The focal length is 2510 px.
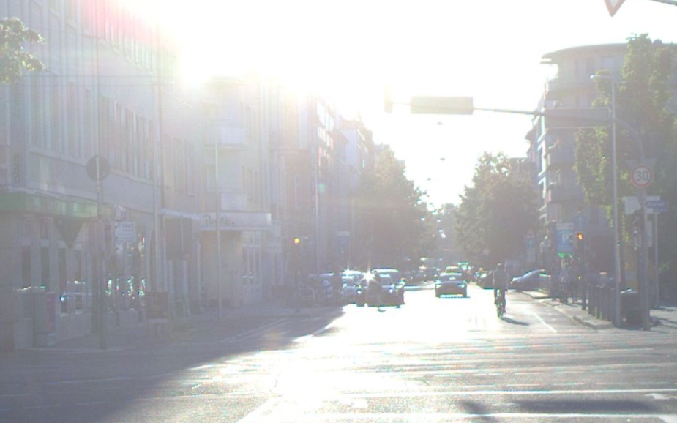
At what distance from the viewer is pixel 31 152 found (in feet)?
195

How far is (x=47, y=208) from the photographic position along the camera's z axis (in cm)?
6057

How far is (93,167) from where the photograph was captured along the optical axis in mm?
68562

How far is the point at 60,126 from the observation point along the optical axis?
6430cm

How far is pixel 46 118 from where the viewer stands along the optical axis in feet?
193

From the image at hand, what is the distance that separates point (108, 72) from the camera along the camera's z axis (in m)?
71.8

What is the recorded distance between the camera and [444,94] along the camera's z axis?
63635 mm
